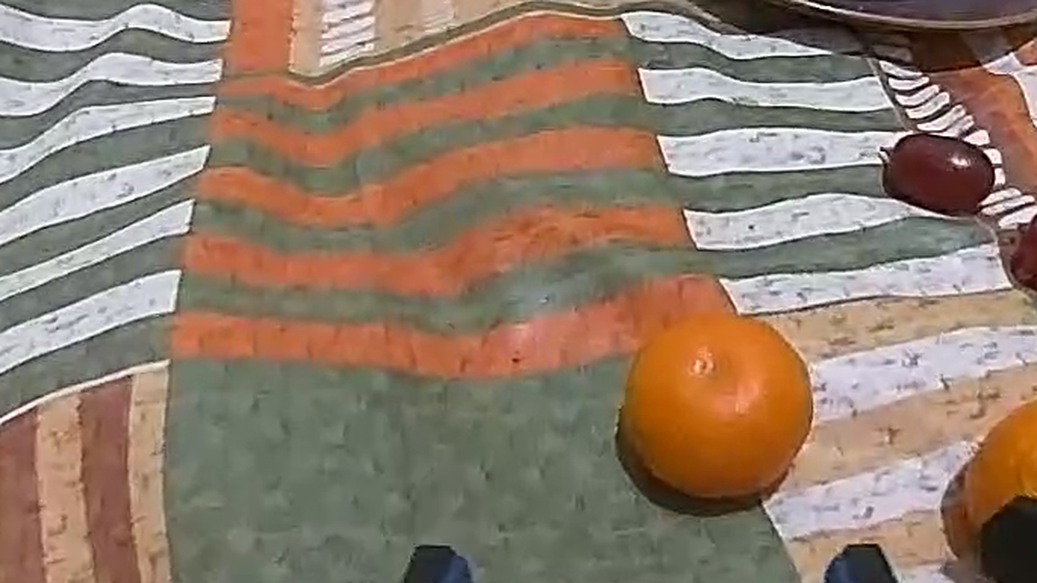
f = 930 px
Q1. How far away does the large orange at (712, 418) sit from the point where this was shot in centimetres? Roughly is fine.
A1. around 16 centimeters

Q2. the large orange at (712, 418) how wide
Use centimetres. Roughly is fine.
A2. around 3 centimeters

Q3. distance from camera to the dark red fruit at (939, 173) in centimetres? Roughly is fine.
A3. around 23 centimeters

